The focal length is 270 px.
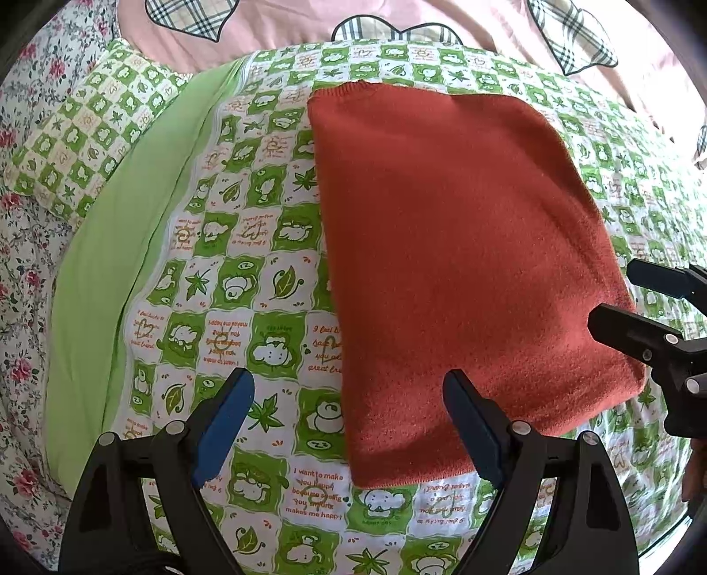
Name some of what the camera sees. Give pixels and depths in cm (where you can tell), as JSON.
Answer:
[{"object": "green checked quilt", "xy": [248, 283], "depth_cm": 19.7}, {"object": "floral sheet", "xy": [26, 247]}, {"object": "pink cover", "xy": [287, 26]}, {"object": "folded orange garment", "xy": [464, 265], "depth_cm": 14.1}]

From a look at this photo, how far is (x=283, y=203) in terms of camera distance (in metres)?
0.219

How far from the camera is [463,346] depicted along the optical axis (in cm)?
13.1

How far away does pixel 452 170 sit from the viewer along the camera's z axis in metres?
0.163

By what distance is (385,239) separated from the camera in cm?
14.7

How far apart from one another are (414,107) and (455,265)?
0.526 feet

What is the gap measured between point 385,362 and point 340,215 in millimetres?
87

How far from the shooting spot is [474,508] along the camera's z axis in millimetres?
118

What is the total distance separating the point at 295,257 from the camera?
199 mm

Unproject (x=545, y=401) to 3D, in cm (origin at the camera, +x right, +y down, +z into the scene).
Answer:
(11.6, 6.1, 11.9)

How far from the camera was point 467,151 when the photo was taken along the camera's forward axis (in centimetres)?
17.2

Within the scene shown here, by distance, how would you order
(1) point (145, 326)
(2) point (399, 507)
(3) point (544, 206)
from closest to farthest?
(2) point (399, 507) → (3) point (544, 206) → (1) point (145, 326)

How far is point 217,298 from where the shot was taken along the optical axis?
19.3 centimetres

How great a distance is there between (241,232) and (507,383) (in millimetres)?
223

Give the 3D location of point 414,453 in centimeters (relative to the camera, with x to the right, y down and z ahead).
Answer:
(3.5, 8.1, 12.2)

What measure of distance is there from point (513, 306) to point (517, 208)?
0.233 ft

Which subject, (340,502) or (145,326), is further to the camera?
(145,326)

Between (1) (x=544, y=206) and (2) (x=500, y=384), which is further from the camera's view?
(1) (x=544, y=206)
